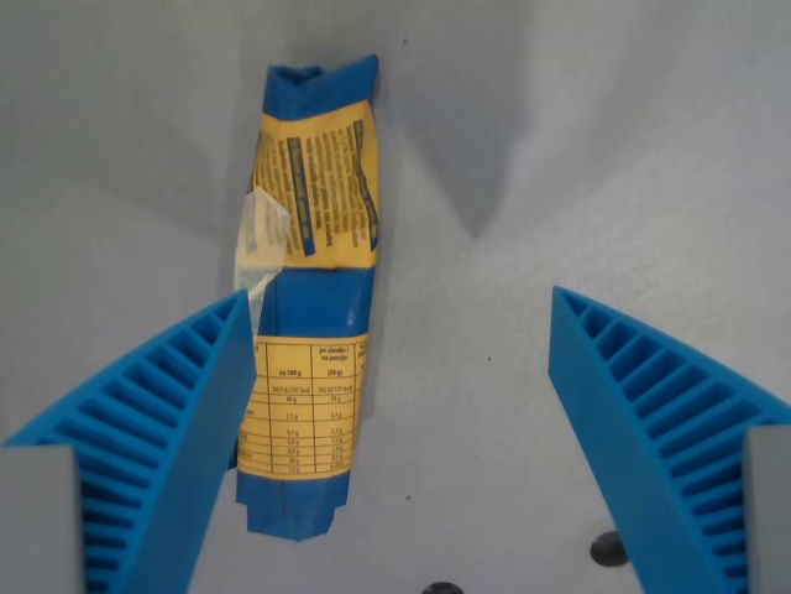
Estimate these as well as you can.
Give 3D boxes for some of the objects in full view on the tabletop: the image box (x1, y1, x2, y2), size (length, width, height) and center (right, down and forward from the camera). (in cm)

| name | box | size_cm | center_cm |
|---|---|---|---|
| blue and yellow packet | [237, 56, 378, 541] | [14.7, 3.6, 3.5] | [-2.6, 0.5, 23.1] |

